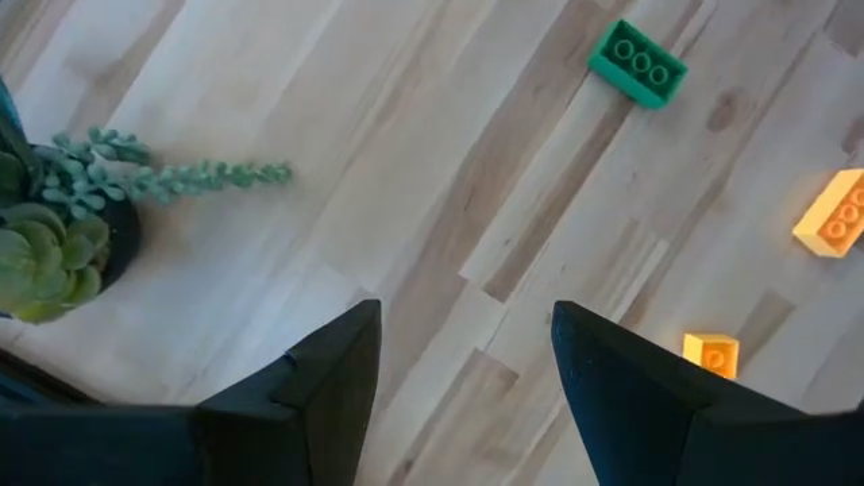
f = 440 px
left or right from the gripper to the potted plant near [56, 231]: left
the potted plant near [56, 231] along-axis offset from the gripper tips (centimetres): 13.0
